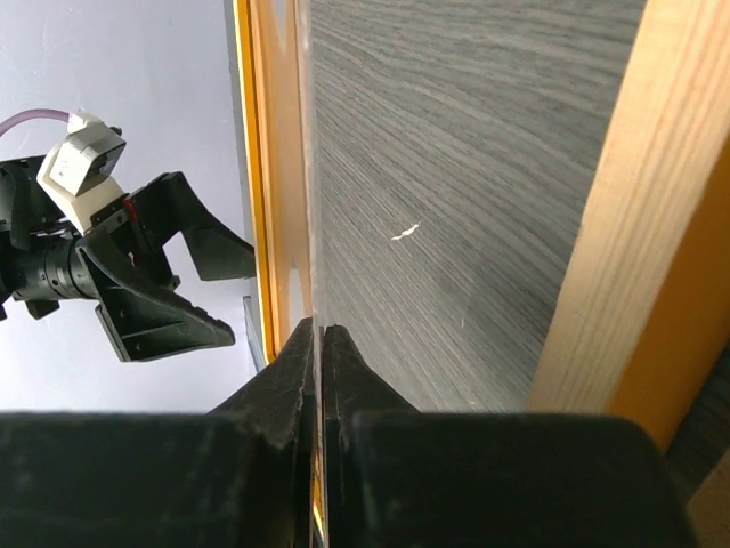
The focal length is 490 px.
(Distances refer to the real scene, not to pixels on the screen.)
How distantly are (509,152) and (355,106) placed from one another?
0.325 ft

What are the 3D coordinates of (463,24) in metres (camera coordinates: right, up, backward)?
(0.024, 0.061, -0.123)

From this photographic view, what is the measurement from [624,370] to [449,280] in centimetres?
8.0

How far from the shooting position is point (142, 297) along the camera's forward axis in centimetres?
33.3

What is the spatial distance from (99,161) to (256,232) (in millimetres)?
126

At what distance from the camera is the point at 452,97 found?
0.133m

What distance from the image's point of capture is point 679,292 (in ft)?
0.214

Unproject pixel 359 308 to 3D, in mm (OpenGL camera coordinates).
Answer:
(-3, -17, -235)

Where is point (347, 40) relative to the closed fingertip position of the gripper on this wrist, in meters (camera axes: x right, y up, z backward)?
(0.006, 0.110, -0.046)

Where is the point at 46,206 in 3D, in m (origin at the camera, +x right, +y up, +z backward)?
(-0.255, 0.054, -0.376)

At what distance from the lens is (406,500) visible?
0.101 feet

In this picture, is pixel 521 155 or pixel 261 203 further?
pixel 261 203

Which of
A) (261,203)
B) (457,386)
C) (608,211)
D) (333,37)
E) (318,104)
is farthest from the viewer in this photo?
(261,203)

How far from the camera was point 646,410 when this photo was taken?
0.255 feet

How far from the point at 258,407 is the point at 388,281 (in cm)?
12.0

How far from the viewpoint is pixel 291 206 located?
33.4 centimetres

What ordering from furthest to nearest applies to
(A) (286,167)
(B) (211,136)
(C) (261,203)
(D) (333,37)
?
(B) (211,136)
(C) (261,203)
(A) (286,167)
(D) (333,37)

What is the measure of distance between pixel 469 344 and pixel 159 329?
0.266 meters

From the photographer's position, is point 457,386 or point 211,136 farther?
point 211,136

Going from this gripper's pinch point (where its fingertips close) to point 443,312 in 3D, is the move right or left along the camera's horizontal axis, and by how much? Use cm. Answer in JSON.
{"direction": "right", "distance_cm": 3.7}

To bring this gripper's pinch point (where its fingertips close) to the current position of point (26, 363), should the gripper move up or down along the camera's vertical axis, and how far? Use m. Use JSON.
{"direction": "down", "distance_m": 0.116}

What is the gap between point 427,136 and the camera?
5.87 inches

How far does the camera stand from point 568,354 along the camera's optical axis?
0.268 ft

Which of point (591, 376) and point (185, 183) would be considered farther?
point (185, 183)

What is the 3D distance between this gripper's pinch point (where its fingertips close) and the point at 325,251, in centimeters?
12.8

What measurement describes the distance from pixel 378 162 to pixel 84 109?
0.505 metres

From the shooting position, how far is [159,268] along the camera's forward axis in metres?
0.414
